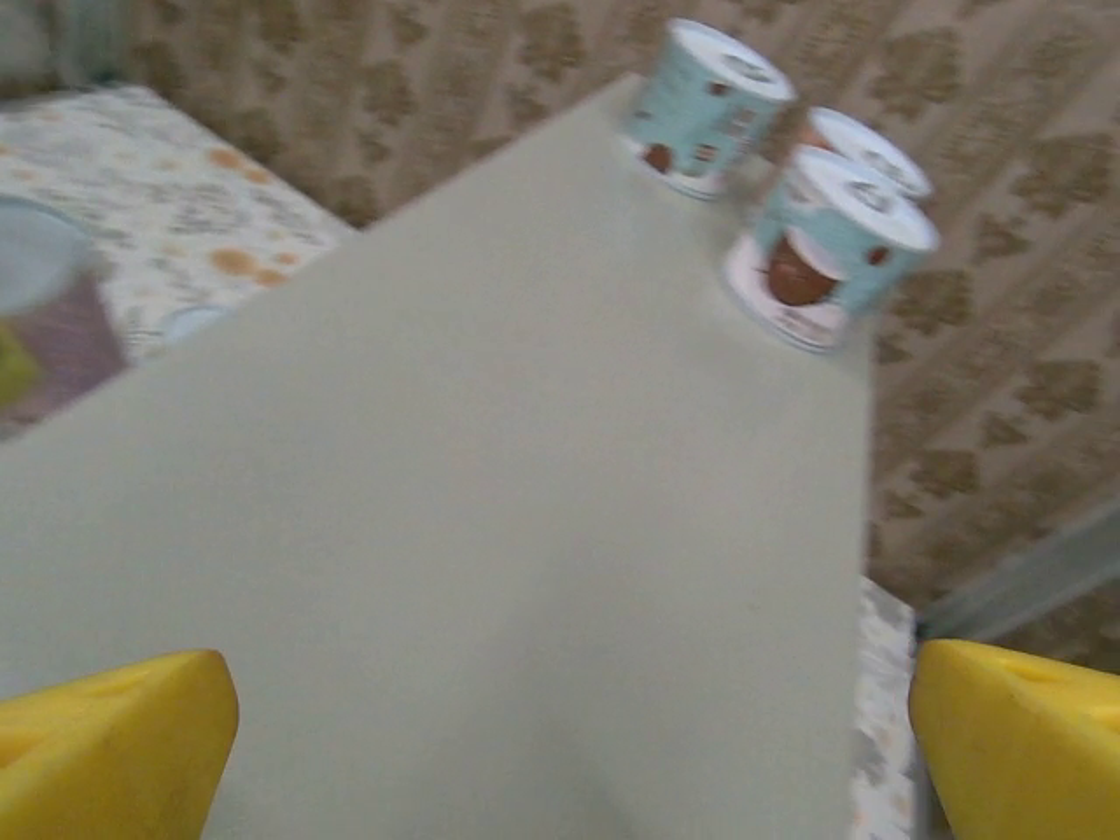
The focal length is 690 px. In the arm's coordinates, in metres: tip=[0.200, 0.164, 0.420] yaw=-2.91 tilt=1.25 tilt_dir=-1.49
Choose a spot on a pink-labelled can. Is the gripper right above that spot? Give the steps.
Pink-labelled can: at (60, 333)
Where the gripper would land: (450, 801)
Gap right in the image ~ -0.136 m
Gap up in the image ~ 0.144 m
Image right, in the arm's axes = (cos(yaw), sin(yaw)) = (cos(-2.91), sin(-2.91)) = (-0.973, -0.230)
Image up, in the arm's axes = (-sin(yaw), cos(yaw)) = (0.230, -0.973)
Move = gap right * image right + gap up * image up = -0.136 * (-0.973, -0.230) + 0.144 * (0.230, -0.973) = (0.165, -0.109) m
New position = tip + move = (0.200, 0.164) + (0.165, -0.109) = (0.365, 0.055) m
Distance to move = sqrt(0.165**2 + (-0.109)**2) = 0.198 m
Lined up (within 0.02 m)? 0.198 >= 0.02, so no
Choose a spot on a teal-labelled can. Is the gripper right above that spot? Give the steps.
Teal-labelled can: at (709, 104)
Where the gripper would land: (450, 801)
Gap right in the image ~ 0.087 m
Gap up in the image ~ 0.315 m
Image right, in the arm's axes = (cos(yaw), sin(yaw)) = (cos(-2.91), sin(-2.91)) = (-0.973, -0.230)
Image up, in the arm's axes = (-sin(yaw), cos(yaw)) = (0.230, -0.973)
Move = gap right * image right + gap up * image up = 0.087 * (-0.973, -0.230) + 0.315 * (0.230, -0.973) = (-0.012, -0.327) m
New position = tip + move = (0.200, 0.164) + (-0.012, -0.327) = (0.188, -0.163) m
Distance to move = sqrt((-0.012)**2 + (-0.327)**2) = 0.327 m
Lined up (within 0.02 m)? 0.327 >= 0.02, so no
